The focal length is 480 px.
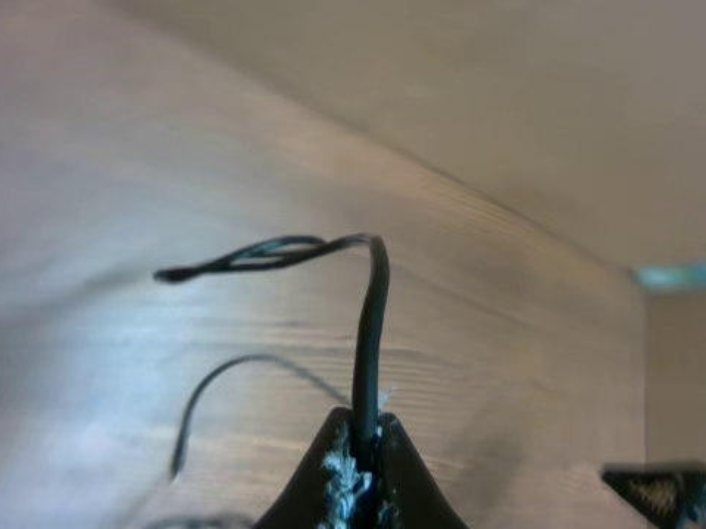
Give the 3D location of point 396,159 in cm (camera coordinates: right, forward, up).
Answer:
(5.8, 63.1, 13.9)

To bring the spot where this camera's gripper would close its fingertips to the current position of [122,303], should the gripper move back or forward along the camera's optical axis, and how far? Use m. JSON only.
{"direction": "forward", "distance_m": 0.328}

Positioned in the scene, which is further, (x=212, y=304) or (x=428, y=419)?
(x=428, y=419)

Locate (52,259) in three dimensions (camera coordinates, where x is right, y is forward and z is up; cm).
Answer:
(-24.6, 39.9, 0.4)

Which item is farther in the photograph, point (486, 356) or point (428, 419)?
point (486, 356)

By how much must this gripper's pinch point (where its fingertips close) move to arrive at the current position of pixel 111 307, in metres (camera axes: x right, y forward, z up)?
(-0.211, 0.323, -0.004)

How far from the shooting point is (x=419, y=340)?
1.990 ft

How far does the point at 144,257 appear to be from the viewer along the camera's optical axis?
1.441 ft

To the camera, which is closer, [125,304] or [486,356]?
[125,304]

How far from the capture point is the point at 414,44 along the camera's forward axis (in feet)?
1.512

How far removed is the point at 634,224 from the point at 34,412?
31.39 inches

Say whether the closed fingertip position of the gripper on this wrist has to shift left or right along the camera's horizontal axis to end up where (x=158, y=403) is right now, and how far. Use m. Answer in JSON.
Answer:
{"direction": "left", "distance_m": 0.174}

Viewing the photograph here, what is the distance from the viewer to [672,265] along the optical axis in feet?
2.820

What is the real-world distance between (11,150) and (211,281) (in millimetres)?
192

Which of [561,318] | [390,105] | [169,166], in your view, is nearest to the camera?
[169,166]

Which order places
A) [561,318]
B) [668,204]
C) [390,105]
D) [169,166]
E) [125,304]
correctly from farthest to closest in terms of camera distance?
[561,318]
[668,204]
[390,105]
[169,166]
[125,304]

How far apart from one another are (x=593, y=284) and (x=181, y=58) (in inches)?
29.99

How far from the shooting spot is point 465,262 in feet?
2.215

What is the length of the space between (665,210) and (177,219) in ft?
2.172

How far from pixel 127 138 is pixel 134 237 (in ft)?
0.303

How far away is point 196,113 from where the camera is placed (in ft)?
1.595

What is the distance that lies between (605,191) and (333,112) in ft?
1.293

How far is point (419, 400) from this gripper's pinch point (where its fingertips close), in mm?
522

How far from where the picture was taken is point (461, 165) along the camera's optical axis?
65.2cm

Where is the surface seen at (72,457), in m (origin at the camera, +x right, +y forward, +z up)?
(-0.223, 0.386, -0.155)

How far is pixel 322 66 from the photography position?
20.14 inches

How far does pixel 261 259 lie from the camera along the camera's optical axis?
502 mm
